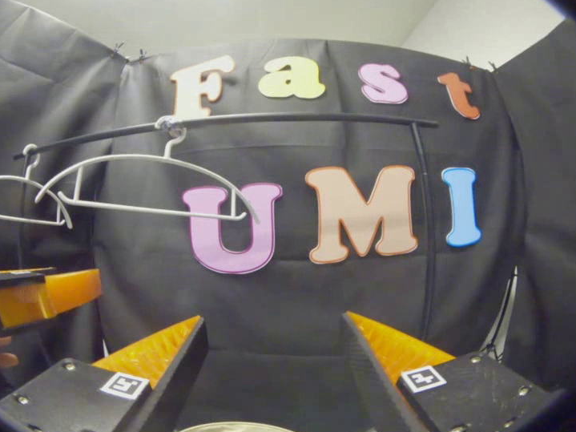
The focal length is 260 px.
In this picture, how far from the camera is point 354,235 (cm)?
Maybe 70.9 cm.
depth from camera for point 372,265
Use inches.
27.5 in from the camera.
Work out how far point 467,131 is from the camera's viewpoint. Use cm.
Around 77.2 cm.
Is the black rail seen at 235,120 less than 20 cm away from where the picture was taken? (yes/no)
no
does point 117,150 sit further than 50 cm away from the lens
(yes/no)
yes
